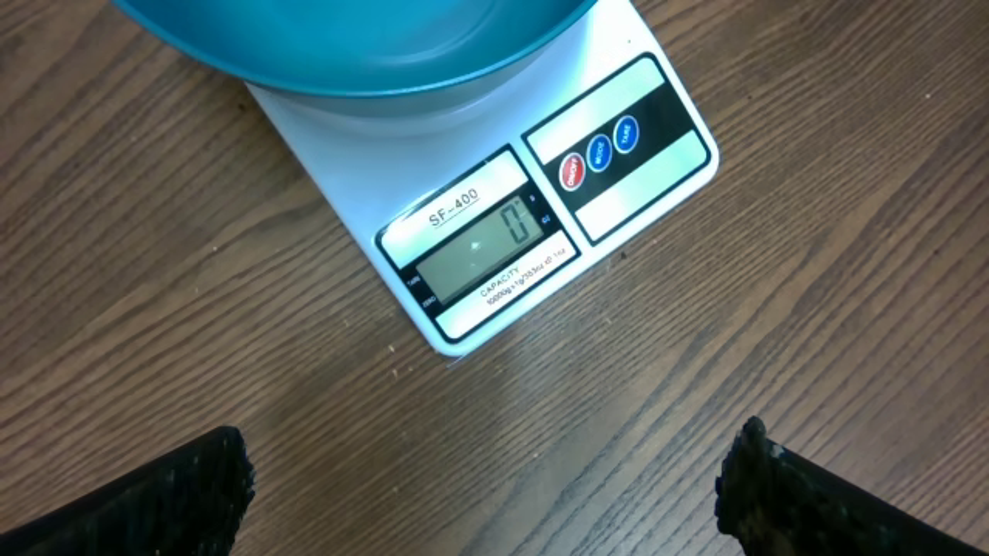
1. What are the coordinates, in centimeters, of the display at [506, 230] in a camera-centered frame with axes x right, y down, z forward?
(0.4, -2.0, 20.8)
